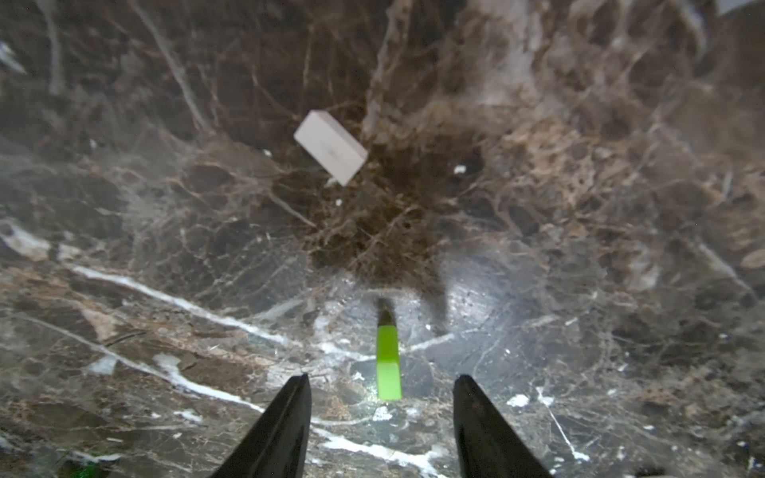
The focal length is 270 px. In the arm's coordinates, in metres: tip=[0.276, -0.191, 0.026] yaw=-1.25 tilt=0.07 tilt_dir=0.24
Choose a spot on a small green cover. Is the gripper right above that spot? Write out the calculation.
Small green cover: at (389, 371)
Where the gripper would land: (379, 390)
Offset right in the picture: about 0.003 m
Offset up in the picture: about 0.009 m
Picture right, in the arm's axes = (cos(yaw), sin(yaw)) = (cos(-1.25), sin(-1.25)) = (0.315, -0.949)
Picture up, in the arm's axes = (-sin(yaw), cos(yaw)) = (0.949, 0.315)
Move = offset right * picture right + offset up * picture up = 0.003 * (0.315, -0.949) + 0.009 * (0.949, 0.315) = (0.009, 0.000) m
New position = tip + move = (0.276, -0.191) + (0.009, 0.000) = (0.285, -0.191) m
Length of the move = sqrt(0.009^2 + 0.000^2) = 0.009 m
Lined up (within 0.02 m)? 0.009 < 0.02, so yes
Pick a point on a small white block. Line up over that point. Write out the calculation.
Small white block: at (322, 135)
Where the gripper would land: (379, 390)
Offset right in the picture: about -0.013 m
Offset up in the picture: about 0.080 m
Picture right, in the arm's axes = (cos(yaw), sin(yaw)) = (cos(-1.25), sin(-1.25)) = (0.315, -0.949)
Picture up, in the arm's axes = (-sin(yaw), cos(yaw)) = (0.949, 0.315)
Move = offset right * picture right + offset up * picture up = -0.013 * (0.315, -0.949) + 0.080 * (0.949, 0.315) = (0.072, 0.038) m
New position = tip + move = (0.276, -0.191) + (0.072, 0.038) = (0.348, -0.153) m
Length of the move = sqrt(0.072^2 + 0.038^2) = 0.081 m
Lined up already (within 0.02 m)? 0.081 >= 0.02, so no
